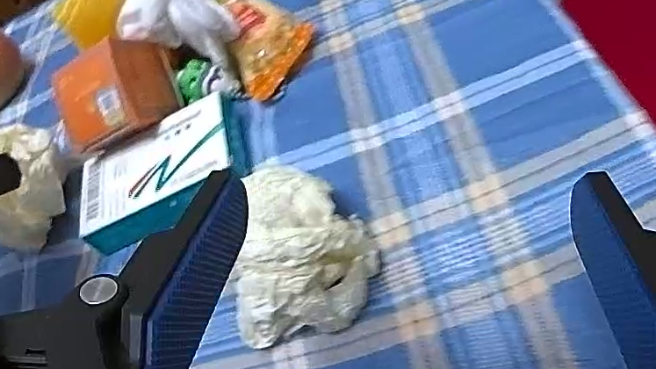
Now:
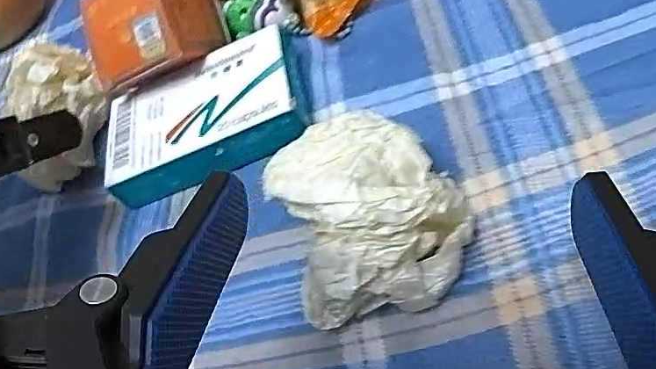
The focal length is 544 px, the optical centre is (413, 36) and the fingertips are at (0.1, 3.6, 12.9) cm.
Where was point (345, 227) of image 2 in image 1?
[260, 261]
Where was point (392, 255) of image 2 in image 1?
[299, 283]
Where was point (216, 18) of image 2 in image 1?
[170, 86]
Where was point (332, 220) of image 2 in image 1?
[249, 255]
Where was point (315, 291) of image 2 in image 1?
[245, 315]
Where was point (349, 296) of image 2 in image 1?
[270, 318]
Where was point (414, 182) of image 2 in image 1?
[319, 223]
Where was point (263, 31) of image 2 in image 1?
[209, 97]
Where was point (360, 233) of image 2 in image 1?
[271, 265]
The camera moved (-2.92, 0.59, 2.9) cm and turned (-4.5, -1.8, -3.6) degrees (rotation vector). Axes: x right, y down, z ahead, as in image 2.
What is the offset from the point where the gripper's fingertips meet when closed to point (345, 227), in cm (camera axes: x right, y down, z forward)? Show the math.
Same point in image 1: (260, 261)
Lens distortion: too large to triangulate
Estimated depth ≈ 13.2 cm
Right of the camera ≈ -1.7 cm
Down from the camera ≈ 4.9 cm
Offset = (right, down, depth) - fingertips = (-1.7, 4.9, 13.2) - (0.1, 3.6, 12.9) = (-1.8, 1.3, 0.3) cm
Between the fingers? maybe
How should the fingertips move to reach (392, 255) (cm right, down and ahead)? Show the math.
Same point in image 1: (299, 283)
Lens distortion: too large to triangulate
Estimated depth ≈ 13.0 cm
Right of the camera ≈ -0.5 cm
Down from the camera ≈ 5.5 cm
Offset = (right, down, depth) - fingertips = (-0.5, 5.5, 13.0) - (0.1, 3.6, 12.9) = (-0.6, 1.9, 0.1) cm
Between the fingers? no
